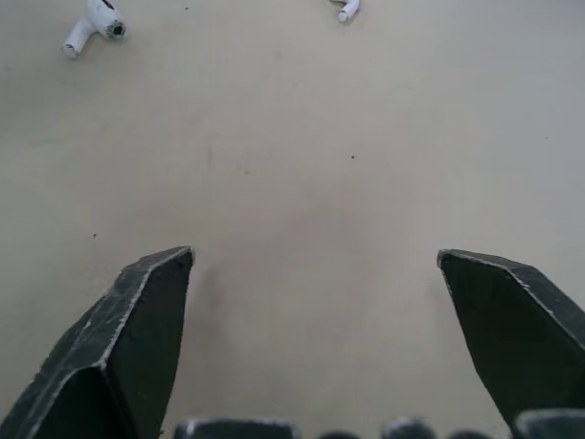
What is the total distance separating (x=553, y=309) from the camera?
0.064 metres

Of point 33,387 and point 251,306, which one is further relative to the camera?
point 251,306

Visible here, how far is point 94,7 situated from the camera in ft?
0.525

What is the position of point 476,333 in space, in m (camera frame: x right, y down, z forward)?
(0.042, 0.026, 0.085)

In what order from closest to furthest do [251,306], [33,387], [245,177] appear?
[33,387] → [251,306] → [245,177]

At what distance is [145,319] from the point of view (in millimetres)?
69

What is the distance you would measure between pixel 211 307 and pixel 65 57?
0.428 feet

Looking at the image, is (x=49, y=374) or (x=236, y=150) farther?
(x=236, y=150)

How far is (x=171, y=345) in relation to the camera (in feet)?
0.270

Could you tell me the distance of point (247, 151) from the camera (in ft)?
0.506

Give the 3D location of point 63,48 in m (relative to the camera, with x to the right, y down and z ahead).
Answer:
(-0.097, -0.072, 0.157)

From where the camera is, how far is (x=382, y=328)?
0.118 metres

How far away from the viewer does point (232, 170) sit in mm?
149

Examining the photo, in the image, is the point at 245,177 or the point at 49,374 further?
the point at 245,177

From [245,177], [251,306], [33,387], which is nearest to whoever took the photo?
[33,387]

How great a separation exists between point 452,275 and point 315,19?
6.04 inches

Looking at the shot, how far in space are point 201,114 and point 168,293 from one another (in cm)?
9.7

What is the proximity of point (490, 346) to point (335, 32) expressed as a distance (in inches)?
6.53

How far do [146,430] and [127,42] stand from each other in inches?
6.40

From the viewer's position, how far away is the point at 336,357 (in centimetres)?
11.2

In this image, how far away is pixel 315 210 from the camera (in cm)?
14.5

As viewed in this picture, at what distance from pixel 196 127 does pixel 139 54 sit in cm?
4.7

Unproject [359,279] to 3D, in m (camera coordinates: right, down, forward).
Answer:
(0.023, 0.021, 0.129)
